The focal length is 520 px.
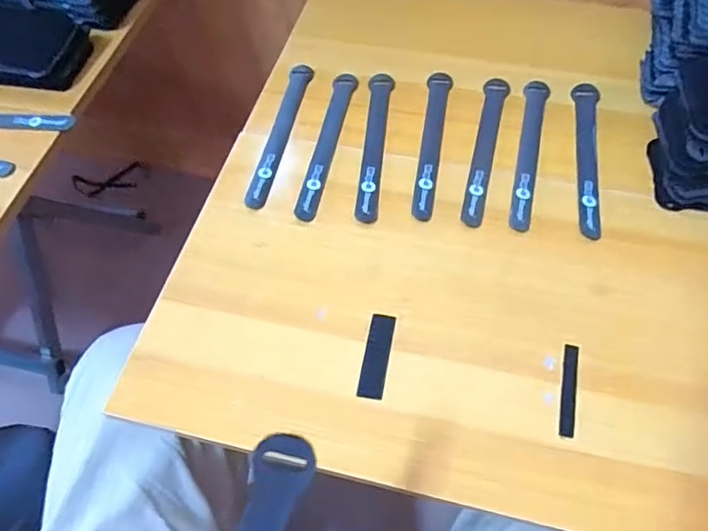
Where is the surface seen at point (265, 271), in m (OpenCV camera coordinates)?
(-0.073, 0.005, 0.432)

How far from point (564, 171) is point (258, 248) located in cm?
29.3

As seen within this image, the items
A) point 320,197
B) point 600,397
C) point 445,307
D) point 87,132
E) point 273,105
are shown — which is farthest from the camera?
point 87,132

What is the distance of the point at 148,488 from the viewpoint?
405 millimetres

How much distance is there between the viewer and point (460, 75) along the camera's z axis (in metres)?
0.571

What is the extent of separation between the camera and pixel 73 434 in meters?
0.433

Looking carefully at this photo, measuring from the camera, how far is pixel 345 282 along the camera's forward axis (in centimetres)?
43.4

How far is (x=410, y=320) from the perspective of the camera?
422 mm

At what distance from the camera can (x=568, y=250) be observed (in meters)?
0.448

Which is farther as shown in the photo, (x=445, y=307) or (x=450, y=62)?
(x=450, y=62)

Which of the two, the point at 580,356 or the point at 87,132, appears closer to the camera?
the point at 580,356

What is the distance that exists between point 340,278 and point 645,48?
431mm

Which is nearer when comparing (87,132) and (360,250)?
(360,250)

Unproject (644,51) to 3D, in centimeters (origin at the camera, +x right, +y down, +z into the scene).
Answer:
(31.5, -23.2, 56.7)

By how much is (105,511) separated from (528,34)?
2.062ft

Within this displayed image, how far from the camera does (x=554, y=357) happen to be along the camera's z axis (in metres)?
0.401

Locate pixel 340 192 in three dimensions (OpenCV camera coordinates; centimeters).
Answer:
(-1.3, -6.8, 49.0)

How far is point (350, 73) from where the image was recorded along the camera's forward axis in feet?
1.896

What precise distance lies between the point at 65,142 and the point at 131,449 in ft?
3.276

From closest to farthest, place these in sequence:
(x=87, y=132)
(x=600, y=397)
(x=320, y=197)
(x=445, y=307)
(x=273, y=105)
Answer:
1. (x=600, y=397)
2. (x=445, y=307)
3. (x=320, y=197)
4. (x=273, y=105)
5. (x=87, y=132)

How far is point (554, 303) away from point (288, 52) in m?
0.405

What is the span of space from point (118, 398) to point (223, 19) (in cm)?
60.7

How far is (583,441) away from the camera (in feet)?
1.196
